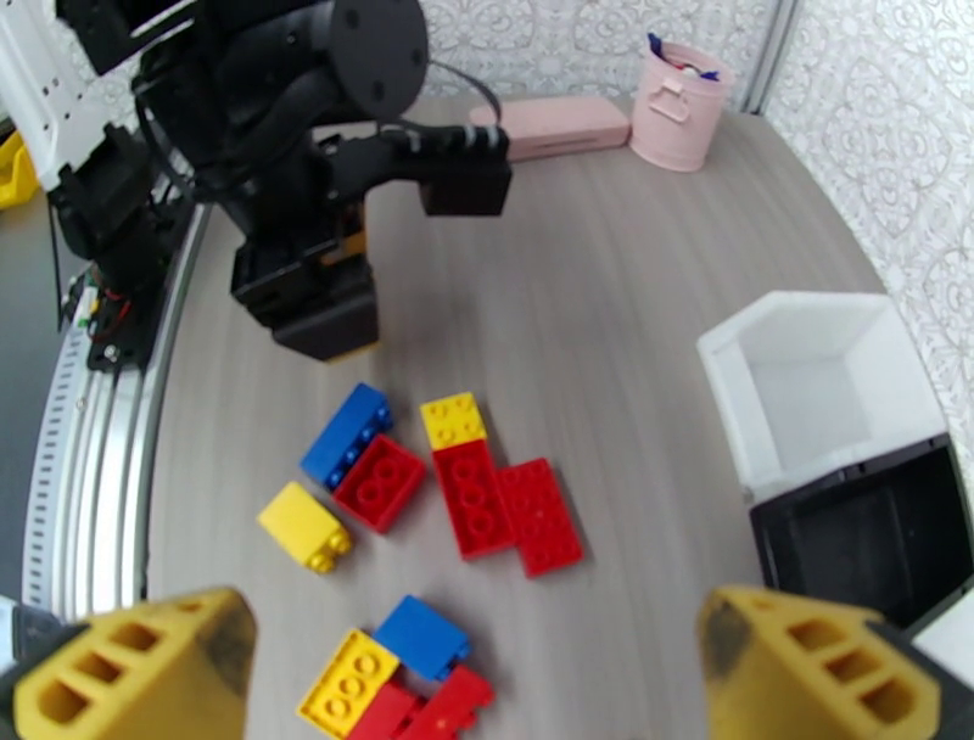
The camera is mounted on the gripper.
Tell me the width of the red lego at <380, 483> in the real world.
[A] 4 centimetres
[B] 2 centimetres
A
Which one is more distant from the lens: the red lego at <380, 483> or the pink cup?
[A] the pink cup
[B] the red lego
A
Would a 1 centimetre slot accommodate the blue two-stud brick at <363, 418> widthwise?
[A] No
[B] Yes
A
